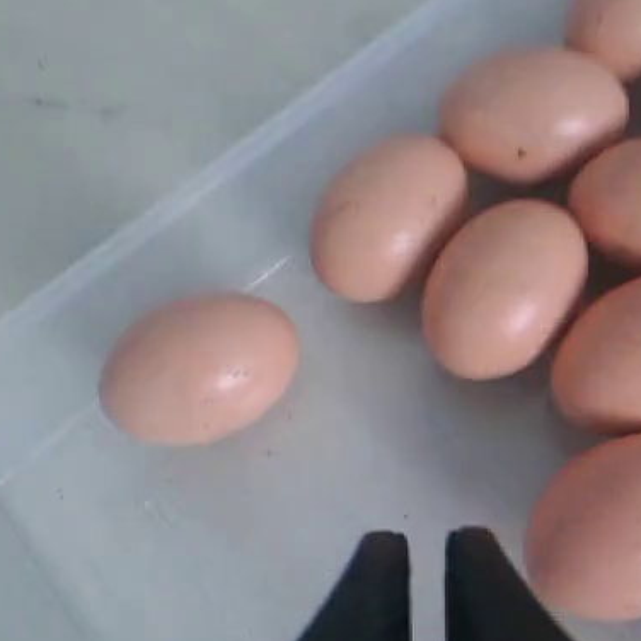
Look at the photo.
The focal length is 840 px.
Input: Does the egg located at x=633, y=525 appear on the left or right relative to the tool tip?
Output: right
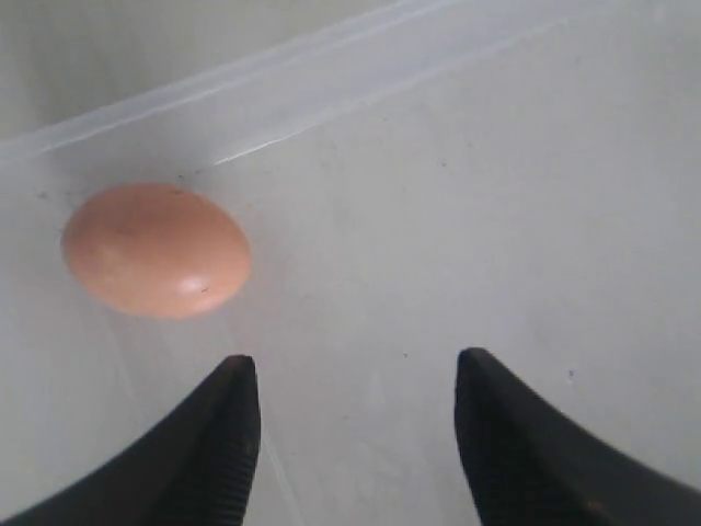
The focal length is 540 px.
Input: Does the egg located at x=157, y=249 appear on the left or right relative to the tool tip?
Output: left
